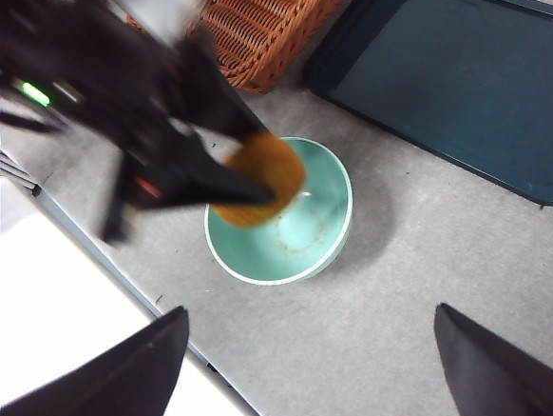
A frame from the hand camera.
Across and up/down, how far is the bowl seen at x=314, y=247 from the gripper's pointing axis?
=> Right by 0.2 centimetres and down by 8.4 centimetres.
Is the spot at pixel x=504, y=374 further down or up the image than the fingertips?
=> Down.
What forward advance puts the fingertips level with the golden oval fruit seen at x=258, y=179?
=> 14.9 centimetres.
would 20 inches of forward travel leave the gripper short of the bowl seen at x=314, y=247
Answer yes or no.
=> No.
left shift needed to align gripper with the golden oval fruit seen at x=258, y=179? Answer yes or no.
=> Yes.
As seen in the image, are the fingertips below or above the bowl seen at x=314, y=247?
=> Below.
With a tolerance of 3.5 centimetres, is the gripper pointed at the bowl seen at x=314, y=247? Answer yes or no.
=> No.
